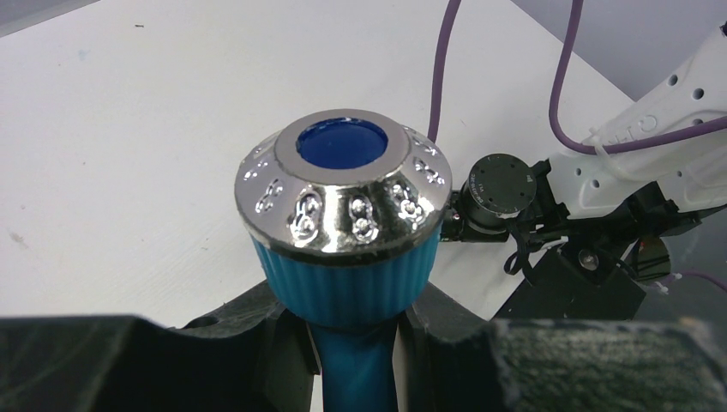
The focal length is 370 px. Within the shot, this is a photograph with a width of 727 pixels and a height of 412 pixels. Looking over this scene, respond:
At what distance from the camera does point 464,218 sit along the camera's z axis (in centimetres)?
37.6

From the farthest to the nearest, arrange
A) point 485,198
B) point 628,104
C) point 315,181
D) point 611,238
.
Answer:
point 628,104
point 611,238
point 485,198
point 315,181

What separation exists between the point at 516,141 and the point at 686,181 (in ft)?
0.729

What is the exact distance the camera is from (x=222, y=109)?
19.44 inches

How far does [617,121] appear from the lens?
0.294m

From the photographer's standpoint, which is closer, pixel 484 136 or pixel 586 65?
pixel 484 136

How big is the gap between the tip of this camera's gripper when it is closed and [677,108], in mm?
250

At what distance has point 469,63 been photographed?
1.982 feet

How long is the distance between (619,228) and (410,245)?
0.543 metres

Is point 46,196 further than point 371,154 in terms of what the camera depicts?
Yes

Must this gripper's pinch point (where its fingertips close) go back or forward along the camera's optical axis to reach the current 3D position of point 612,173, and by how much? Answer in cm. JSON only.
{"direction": "forward", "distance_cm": 15.4}

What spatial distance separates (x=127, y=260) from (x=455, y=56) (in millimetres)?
547

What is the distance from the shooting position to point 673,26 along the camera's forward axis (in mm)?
577

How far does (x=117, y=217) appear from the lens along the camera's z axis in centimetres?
41.8

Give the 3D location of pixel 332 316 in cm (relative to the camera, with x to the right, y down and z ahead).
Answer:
(-0.8, 2.2, 7.9)

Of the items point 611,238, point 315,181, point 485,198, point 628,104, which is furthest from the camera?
point 628,104

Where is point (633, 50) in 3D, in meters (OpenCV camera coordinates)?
(0.454, -0.275, 0.632)

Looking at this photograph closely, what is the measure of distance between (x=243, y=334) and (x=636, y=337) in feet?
0.174

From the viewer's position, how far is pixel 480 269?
0.470 m

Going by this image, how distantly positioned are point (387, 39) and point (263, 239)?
0.593m

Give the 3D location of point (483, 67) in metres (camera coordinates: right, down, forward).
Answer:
(0.188, -0.233, 0.605)

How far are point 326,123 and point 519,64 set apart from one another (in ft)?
2.094

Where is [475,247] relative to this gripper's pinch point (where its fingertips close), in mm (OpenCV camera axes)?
(142, 32, 330)

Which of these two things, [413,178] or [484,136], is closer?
[413,178]

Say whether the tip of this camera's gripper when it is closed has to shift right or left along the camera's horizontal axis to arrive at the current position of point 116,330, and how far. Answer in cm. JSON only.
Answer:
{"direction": "left", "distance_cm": 1.8}

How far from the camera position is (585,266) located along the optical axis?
494 millimetres

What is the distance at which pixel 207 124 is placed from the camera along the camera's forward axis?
48.1 centimetres
